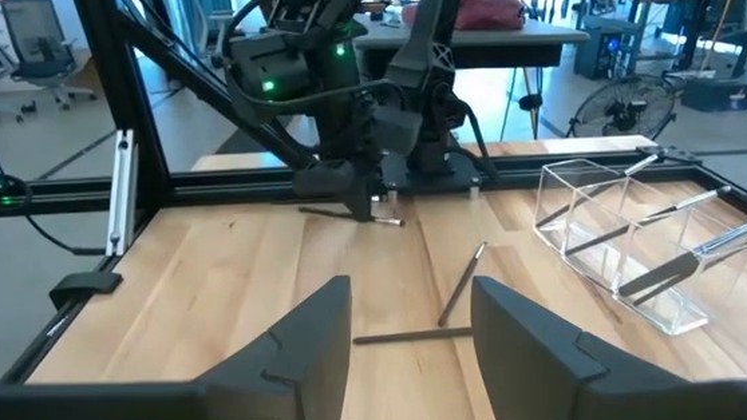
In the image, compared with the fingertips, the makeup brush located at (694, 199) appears higher.
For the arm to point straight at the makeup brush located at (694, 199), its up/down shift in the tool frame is 5.7 centimeters down.
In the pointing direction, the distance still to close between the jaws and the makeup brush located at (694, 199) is 25.5 centimeters.
